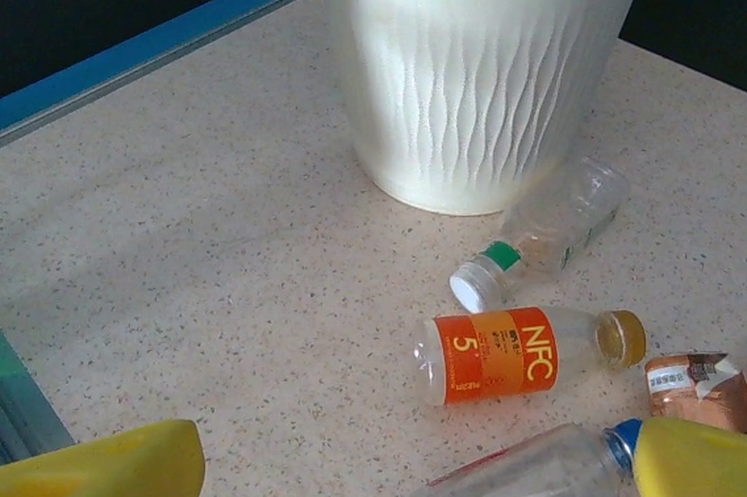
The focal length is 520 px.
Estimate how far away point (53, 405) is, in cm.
36.9
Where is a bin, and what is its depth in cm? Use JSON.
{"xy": [474, 65], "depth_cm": 33.1}
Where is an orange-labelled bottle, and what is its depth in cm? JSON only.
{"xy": [513, 354], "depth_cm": 32.7}
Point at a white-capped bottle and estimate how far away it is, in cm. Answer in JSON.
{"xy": [546, 242], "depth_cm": 38.7}
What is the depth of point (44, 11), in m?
0.585
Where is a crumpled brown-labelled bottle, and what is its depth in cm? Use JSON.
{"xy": [697, 387], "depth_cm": 31.0}
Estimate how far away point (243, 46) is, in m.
0.637
